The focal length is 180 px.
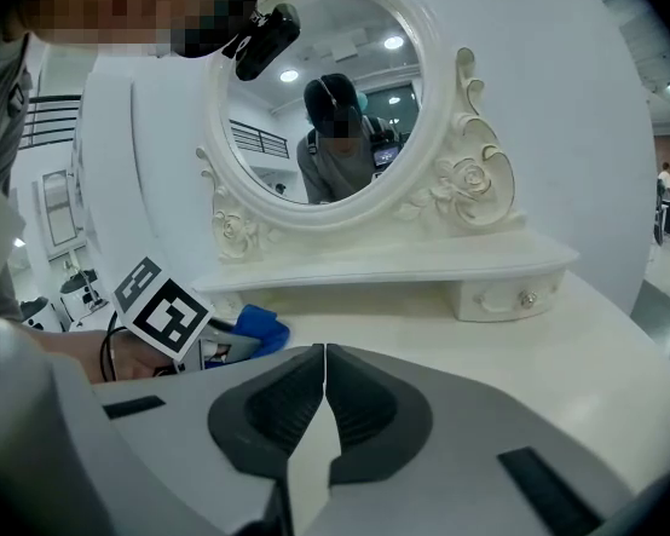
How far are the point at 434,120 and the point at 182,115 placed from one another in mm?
689

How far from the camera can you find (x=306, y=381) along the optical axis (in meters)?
0.088

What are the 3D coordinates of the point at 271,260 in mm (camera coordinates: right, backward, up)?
(-150, -417, 16)

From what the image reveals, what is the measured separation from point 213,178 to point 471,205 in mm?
554

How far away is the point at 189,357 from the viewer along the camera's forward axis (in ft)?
0.466

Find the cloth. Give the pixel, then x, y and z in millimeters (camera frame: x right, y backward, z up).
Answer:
(253, 333), at (-121, -252, -99)

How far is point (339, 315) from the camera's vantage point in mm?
326

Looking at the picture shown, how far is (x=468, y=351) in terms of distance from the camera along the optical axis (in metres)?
0.189

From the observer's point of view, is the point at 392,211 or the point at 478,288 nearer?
the point at 478,288

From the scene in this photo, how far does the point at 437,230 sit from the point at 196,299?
0.359 m

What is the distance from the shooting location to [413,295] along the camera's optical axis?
1.074ft

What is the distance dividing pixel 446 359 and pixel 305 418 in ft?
0.599

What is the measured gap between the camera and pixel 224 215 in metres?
0.413

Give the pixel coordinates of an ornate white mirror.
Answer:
(315, 103)

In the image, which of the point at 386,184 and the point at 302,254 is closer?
the point at 386,184

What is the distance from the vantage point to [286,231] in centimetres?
37.9

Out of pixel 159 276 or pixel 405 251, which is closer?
pixel 159 276

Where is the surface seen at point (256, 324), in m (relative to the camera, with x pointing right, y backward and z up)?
(-0.118, -0.260, -0.088)

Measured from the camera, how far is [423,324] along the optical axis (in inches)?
10.02
